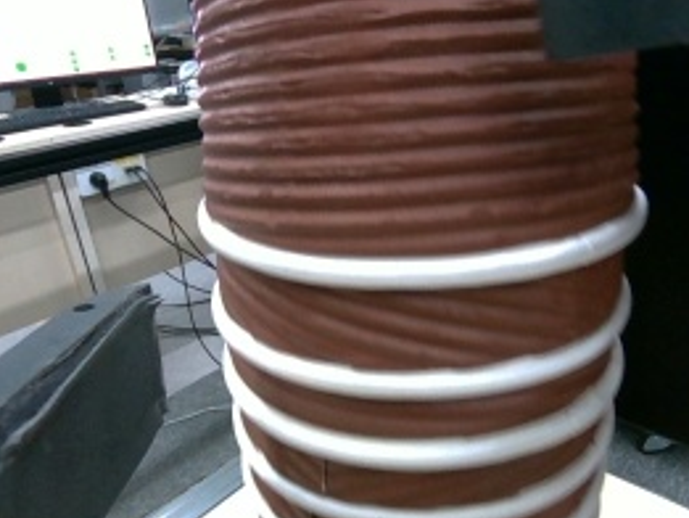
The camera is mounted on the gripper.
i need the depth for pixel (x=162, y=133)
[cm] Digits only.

99.1

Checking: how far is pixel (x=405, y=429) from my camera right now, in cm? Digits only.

9.1

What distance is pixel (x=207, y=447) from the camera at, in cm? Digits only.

144.3

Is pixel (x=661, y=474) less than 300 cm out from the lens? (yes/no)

yes

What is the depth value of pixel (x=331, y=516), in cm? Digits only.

9.4

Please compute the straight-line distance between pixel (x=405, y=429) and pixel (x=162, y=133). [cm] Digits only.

98.4

